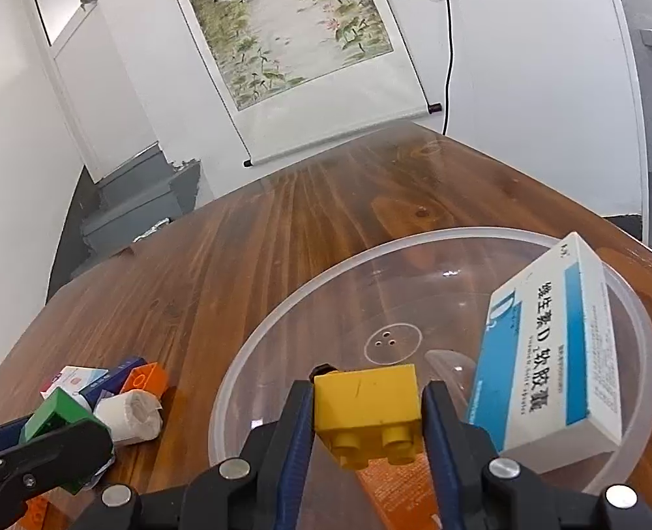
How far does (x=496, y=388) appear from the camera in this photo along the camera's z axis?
0.148 m

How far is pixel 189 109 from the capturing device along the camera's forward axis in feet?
4.914

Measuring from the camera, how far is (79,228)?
191.6 cm

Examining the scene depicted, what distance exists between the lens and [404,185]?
0.470 meters

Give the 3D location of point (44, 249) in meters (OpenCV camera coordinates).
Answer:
(-1.439, -0.106, 1.681)

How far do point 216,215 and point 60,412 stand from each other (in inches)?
24.85

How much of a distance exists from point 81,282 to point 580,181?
141.6 centimetres

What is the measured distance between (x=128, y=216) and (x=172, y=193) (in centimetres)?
34.7

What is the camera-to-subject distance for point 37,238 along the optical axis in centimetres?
164.1

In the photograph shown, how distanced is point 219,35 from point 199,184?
0.637 meters

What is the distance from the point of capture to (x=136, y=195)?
1860 millimetres

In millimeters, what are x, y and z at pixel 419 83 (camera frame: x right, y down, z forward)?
(271, -558, 1113)

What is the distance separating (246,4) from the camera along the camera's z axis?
1160 mm

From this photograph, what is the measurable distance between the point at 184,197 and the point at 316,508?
5.171 ft

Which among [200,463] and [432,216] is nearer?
[200,463]

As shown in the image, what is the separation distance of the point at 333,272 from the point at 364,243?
0.108 metres

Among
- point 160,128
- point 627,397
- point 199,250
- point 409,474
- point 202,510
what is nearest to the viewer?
point 202,510

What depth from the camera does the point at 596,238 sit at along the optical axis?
24.2 cm

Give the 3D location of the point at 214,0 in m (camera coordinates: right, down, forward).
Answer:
(-0.423, -0.955, 1.183)

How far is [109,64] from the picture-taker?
157.7cm

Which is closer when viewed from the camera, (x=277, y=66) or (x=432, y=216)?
(x=432, y=216)

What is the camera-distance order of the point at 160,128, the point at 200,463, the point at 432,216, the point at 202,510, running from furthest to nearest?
the point at 160,128 → the point at 432,216 → the point at 200,463 → the point at 202,510

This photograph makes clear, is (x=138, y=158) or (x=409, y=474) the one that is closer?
(x=409, y=474)
